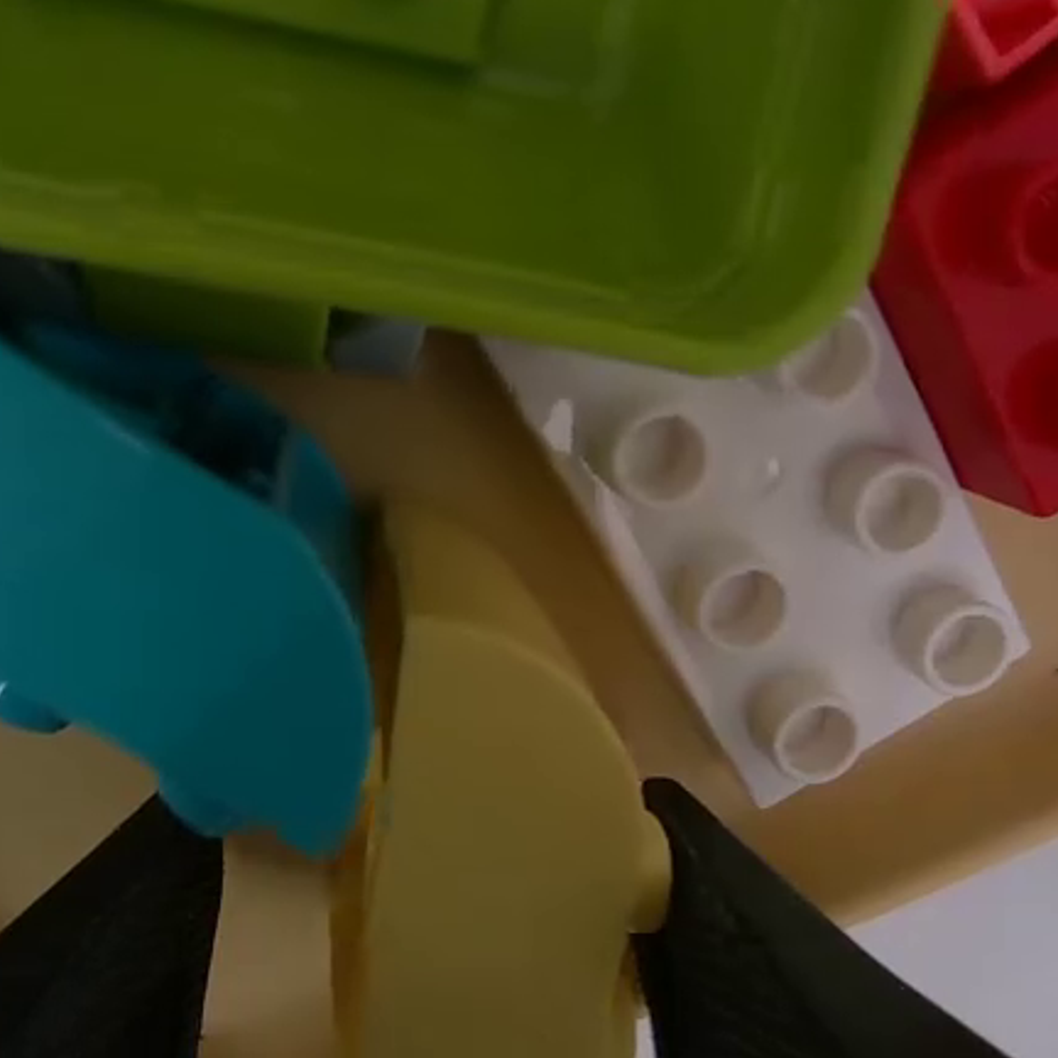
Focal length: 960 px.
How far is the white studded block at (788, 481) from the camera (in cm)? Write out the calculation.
Physical span ~ 3.0 cm
Opposite edges: (626, 579), (920, 403)
Span in pixels = sqrt((920 - 626)**2 + (579 - 403)**2) = 343 px
Depth = focal length * physical span / span in pixels = 960 * 3.0 / 343 = 8.4 cm
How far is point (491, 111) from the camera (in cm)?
7.1
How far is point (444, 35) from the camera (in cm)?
7.0
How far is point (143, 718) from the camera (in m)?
0.067
